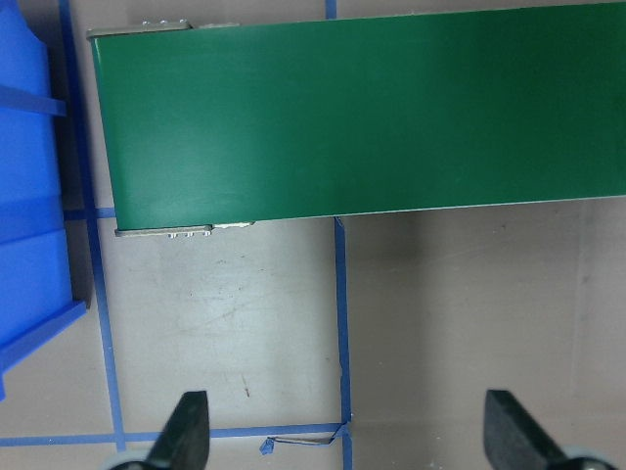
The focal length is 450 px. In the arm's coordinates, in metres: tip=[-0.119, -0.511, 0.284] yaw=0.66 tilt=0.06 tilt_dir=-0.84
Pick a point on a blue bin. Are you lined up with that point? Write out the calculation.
Blue bin: pixel (37, 307)
Spot straight below the gripper: (327, 248)
Error right in the picture ≈ -0.246 m
Error up in the picture ≈ -0.037 m
Picture right, in the arm's axes = (cos(yaw), sin(yaw)) = (cos(0.66), sin(0.66)) = (0.790, 0.613)
Picture up, in the arm's axes = (-sin(yaw), cos(yaw)) = (-0.613, 0.790)
Move = error right × picture right + error up × picture up = -0.246 × (0.790, 0.613) + (-0.037) × (-0.613, 0.790) = (-0.172, -0.180) m
Goal = tip + move = (-0.119, -0.511) + (-0.172, -0.180) = (-0.291, -0.691) m
Distance to move = √((-0.172)² + (-0.180)²) = 0.249 m
Lined up (within 0.02 m)? 0.249 ≥ 0.02, so no
